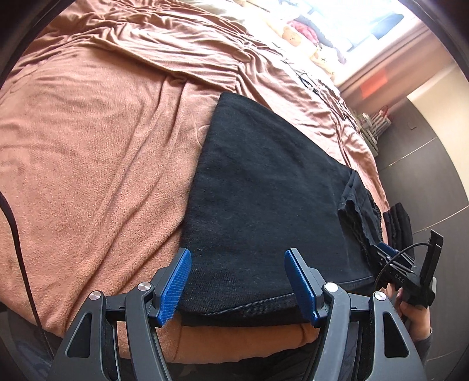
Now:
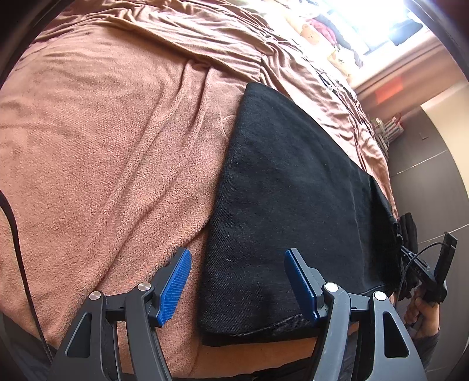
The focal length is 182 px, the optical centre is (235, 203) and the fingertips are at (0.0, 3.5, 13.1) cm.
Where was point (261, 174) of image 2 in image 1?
[231, 175]
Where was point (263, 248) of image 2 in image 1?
[232, 240]
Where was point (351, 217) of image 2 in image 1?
[329, 209]
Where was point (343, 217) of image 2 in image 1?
[319, 210]
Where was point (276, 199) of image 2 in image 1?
[245, 196]
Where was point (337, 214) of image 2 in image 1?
[312, 207]
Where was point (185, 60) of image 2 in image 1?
[163, 77]
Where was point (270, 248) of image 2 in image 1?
[239, 239]
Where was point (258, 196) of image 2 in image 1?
[227, 195]
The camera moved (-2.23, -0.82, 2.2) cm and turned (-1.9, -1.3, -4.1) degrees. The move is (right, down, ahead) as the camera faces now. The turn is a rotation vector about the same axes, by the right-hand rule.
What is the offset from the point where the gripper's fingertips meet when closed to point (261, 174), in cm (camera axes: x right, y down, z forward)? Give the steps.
Match in image 1: (231, 175)
Lens distortion: small
Corrected for the turn = (231, 175) rotated by (1.9, 1.3, 4.1) degrees = (237, 169)
Parallax in x = 237 - 261 = -24 px
Pixels from centre = 237 - 235 = 2 px
Depth = (focal length · move right - pixels from centre · move ahead) / parallax = (182 · (-2.23) - 2 · 2.2) / (-24) = (-405.86 - 4.4) / (-24) = -410.26 / (-24) = 17.1 cm
Right of the camera = (x - centre x) · depth / focal length = (261 - 235) · 17.1 / 182 = 2.4 cm
Down from the camera = (y - centre y) · depth / focal length = (174 - 203) · 17.1 / 182 = -2.7 cm
From the fingertips = (right, down, depth) - fingertips = (2.4, -2.7, 17.1) - (0.0, 3.5, 13.1) = (2.4, -6.2, 4.0) cm
Between the fingers? no
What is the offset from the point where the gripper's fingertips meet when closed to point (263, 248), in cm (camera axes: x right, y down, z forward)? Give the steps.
Match in image 1: (232, 240)
Lens distortion: small
Corrected for the turn = (232, 240) rotated by (1.9, 1.3, 4.1) degrees = (234, 234)
Parallax in x = 234 - 263 = -29 px
Pixels from centre = 234 - 235 = -1 px
Depth = (focal length · move right - pixels from centre · move ahead) / parallax = (182 · (-2.23) - (-1) · 2.2) / (-29) = (-405.86 - (-2.2)) / (-29) = -403.66 / (-29) = 13.9 cm
Right of the camera ≈ 2.3 cm
Down from the camera ≈ 3.6 cm
From the fingertips = (right, down, depth) - fingertips = (2.3, 3.6, 13.9) - (0.0, 3.5, 13.1) = (2.3, 0.1, 0.8) cm
Between the fingers? maybe
